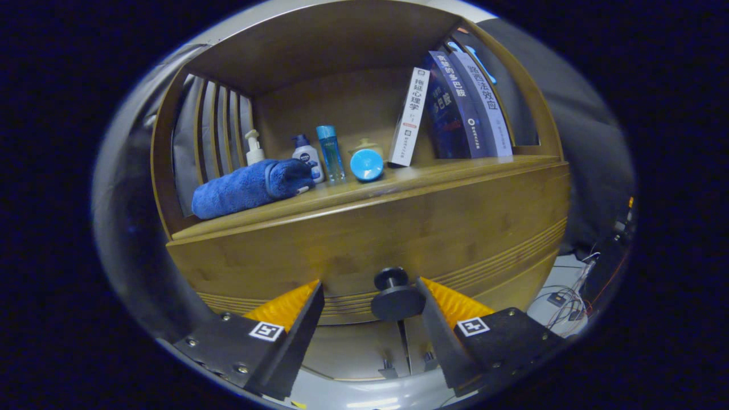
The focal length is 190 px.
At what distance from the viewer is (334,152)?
0.386m

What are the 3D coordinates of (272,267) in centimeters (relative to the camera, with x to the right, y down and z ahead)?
(-8.7, 5.6, 14.5)

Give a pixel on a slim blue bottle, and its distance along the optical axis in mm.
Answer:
(331, 153), 386 mm

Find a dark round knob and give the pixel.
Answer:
(396, 295)

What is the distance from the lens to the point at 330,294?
0.505ft

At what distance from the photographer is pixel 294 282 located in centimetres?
15.0

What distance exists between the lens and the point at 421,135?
0.443m

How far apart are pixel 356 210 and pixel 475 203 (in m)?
0.100

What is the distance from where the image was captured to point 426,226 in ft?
0.466

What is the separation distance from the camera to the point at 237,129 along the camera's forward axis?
0.323 meters

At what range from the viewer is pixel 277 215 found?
0.457 feet

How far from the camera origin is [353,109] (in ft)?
1.409

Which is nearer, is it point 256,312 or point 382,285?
point 256,312

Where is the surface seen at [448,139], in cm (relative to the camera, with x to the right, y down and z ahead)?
(16.2, -17.1, 32.8)

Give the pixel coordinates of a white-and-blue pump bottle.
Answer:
(307, 158)

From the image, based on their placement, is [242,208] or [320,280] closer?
[320,280]

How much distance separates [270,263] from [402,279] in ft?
0.386

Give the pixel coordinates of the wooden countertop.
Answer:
(455, 168)

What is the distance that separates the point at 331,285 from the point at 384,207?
0.091 meters

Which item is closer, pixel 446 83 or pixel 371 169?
pixel 371 169

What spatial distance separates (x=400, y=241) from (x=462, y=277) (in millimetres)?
84

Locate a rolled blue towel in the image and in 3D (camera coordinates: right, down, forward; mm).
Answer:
[250,188], at (-137, -33, 183)

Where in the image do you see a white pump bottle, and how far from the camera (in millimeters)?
(254, 148), 350 millimeters
